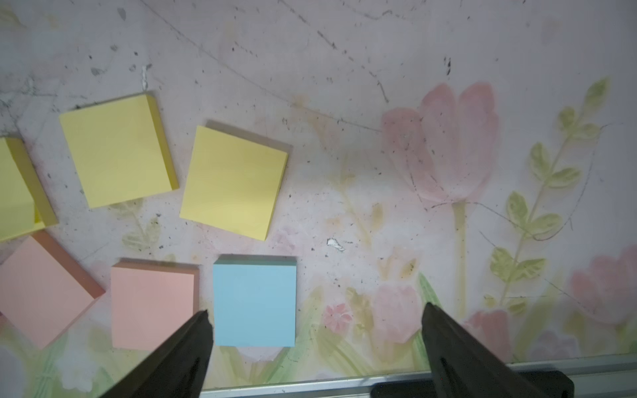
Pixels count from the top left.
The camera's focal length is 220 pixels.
the yellow sticky note at 113,133 L-R distance from jaws: 172 mm to the left
Own-frame vertical fingertip shift toward the yellow sticky note at 113,133: Up
